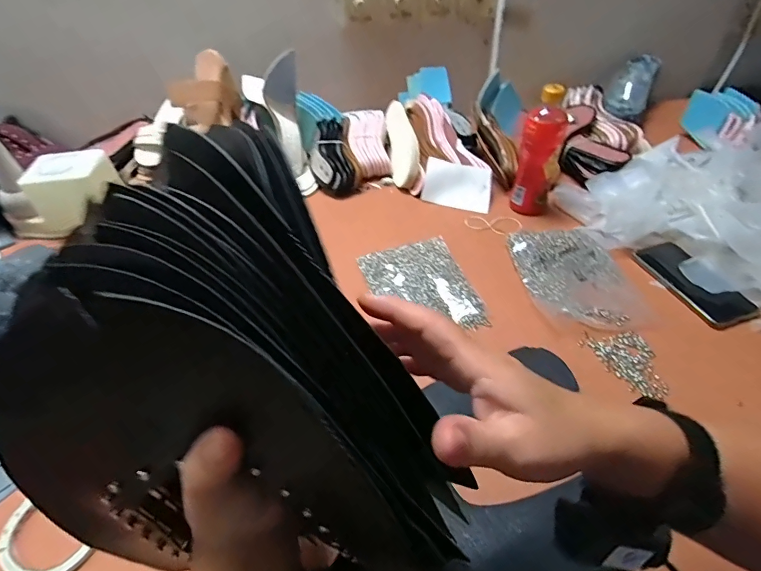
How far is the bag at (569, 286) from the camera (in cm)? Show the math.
Edges: (508, 237), (647, 320)
Actual span ≈ 22.9 cm
Apparent span = √((647 - 508)² + (320 - 237)²) = 162 px
Focal length ≈ 420 px
Distance = focal length · actual span / apparent span = 420 · 22.9 / 162 = 59.4 cm
